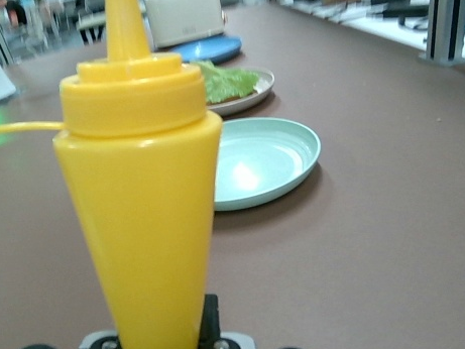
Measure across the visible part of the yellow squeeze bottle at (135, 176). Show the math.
Real span ≈ 3.7 cm
Opposite edges: (63, 170), (214, 184)
Span in pixels = √((214 − 63)² + (184 − 170)²) = 152 px
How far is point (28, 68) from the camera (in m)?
1.446
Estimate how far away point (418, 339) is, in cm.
24.4
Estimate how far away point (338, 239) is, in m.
0.336
